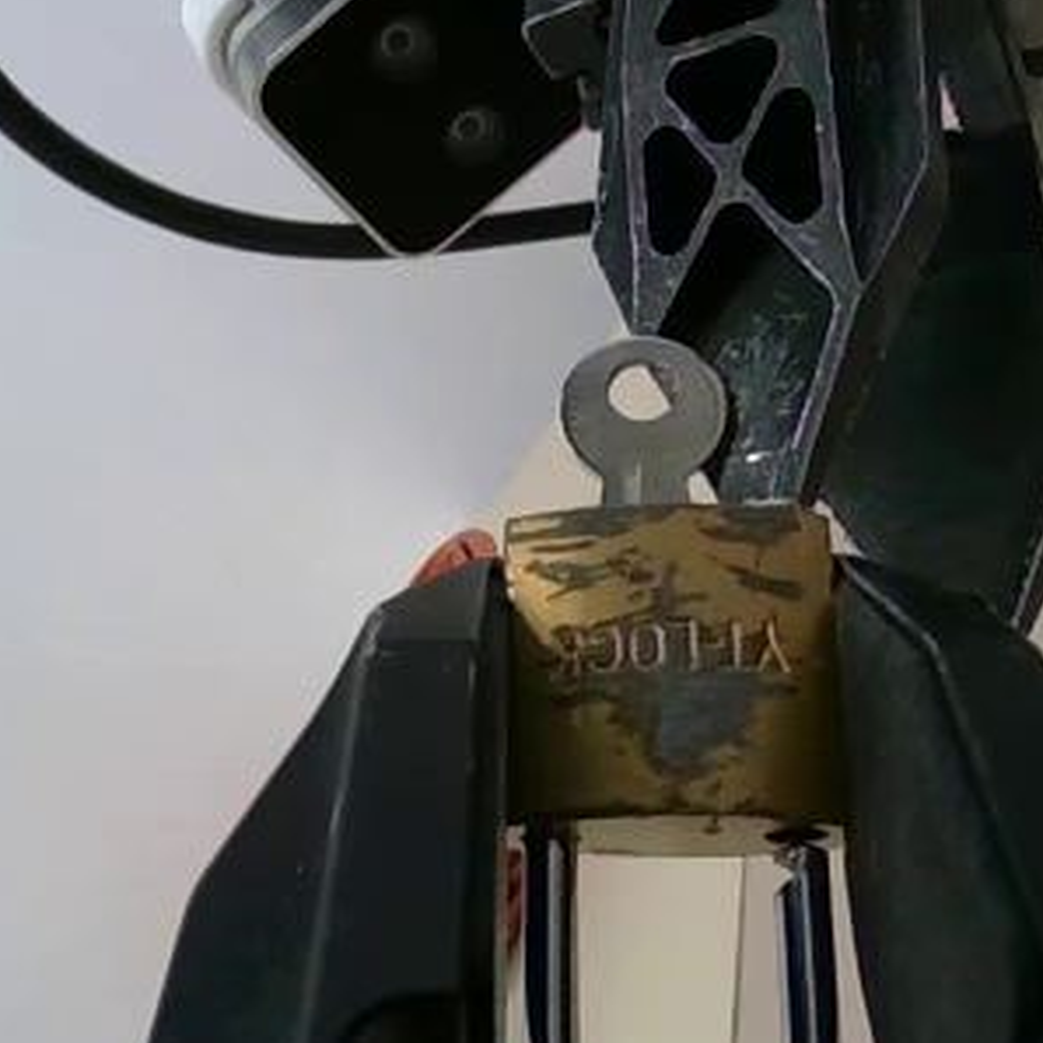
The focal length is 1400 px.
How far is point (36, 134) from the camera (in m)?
0.210
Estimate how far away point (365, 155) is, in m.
0.195
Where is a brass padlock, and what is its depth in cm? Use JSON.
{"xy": [677, 691], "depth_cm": 9.1}
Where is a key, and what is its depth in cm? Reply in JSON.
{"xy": [645, 418], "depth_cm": 10.4}
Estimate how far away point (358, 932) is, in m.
0.062
